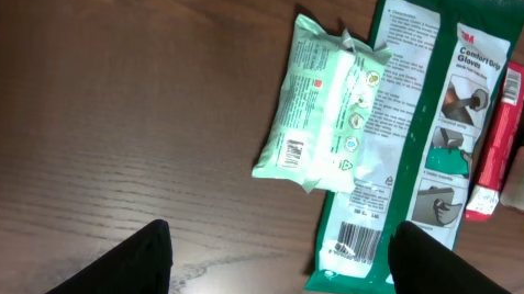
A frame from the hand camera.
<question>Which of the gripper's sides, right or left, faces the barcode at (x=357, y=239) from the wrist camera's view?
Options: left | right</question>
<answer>right</answer>
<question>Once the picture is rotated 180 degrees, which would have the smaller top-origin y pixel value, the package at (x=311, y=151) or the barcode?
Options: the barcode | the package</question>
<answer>the barcode</answer>
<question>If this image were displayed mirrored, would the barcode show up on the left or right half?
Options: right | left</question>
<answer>left</answer>
